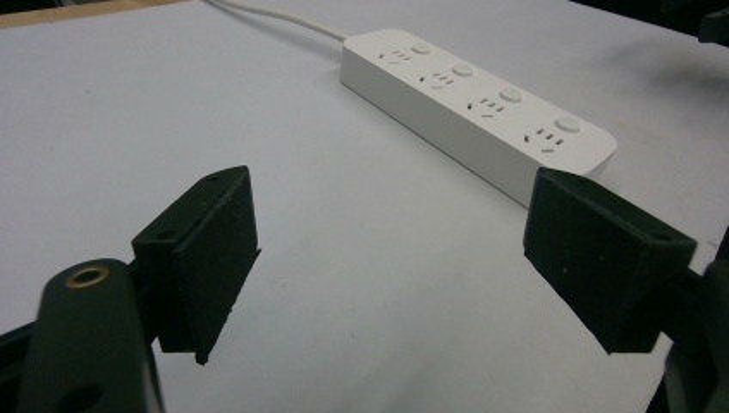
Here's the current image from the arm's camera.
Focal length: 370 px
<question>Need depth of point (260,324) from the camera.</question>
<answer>15.4 centimetres.</answer>
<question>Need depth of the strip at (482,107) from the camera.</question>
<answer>23.9 centimetres.</answer>
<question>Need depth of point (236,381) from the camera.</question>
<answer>13.8 centimetres.</answer>
